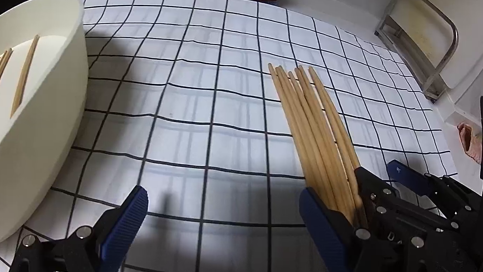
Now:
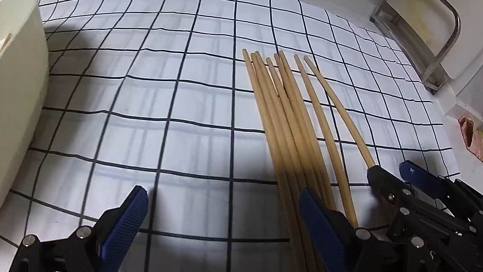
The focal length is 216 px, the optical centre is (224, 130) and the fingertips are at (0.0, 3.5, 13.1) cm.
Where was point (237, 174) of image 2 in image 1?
[273, 171]
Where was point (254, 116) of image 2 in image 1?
[283, 122]
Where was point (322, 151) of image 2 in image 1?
[338, 152]
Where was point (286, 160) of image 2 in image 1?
[311, 159]
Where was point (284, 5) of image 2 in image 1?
[300, 22]
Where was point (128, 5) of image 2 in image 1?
[157, 16]
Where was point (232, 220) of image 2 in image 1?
[271, 209]
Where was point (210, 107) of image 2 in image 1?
[245, 114]
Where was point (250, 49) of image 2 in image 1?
[274, 64]
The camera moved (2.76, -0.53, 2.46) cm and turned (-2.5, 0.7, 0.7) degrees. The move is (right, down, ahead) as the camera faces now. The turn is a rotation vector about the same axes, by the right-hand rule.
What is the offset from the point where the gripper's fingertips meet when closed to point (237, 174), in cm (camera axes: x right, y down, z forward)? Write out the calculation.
In image 1: (273, 171)
Lens distortion: too large to triangulate
Estimated depth ≈ 14.0 cm
Right of the camera = (x - centre x) · depth / focal length = (237 - 224) · 14.0 / 216 = 0.8 cm
Down from the camera = (y - centre y) · depth / focal length = (174 - 130) · 14.0 / 216 = 2.9 cm
From the fingertips = (right, down, depth) - fingertips = (0.8, 2.9, 14.0) - (0.0, 3.5, 13.1) = (0.8, -0.6, 0.9) cm
Between the fingers? maybe
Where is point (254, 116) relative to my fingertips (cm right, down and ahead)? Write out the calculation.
In image 1: (283, 122)
Lens distortion: small
With the camera's turn undone = (283, 122) rotated by (2.5, -0.7, -0.7) degrees = (280, 112)
Disparity in x = 280 - 254 = 26 px
Pixels from centre = 280 - 224 = 56 px
Depth = (focal length · move right - pixels from centre · move ahead) / disparity = (216 · 2.76 - 56 · 2.46) / 26 = (596.16 - 137.76) / 26 = 458.4 / 26 = 17.6 cm
Right of the camera = (x - centre x) · depth / focal length = (254 - 224) · 17.6 / 216 = 2.4 cm
Down from the camera = (y - centre y) · depth / focal length = (116 - 130) · 17.6 / 216 = -1.1 cm
From the fingertips = (right, down, depth) - fingertips = (2.4, -1.1, 17.6) - (0.0, 3.5, 13.1) = (2.4, -4.6, 4.5) cm
Between the fingers? no
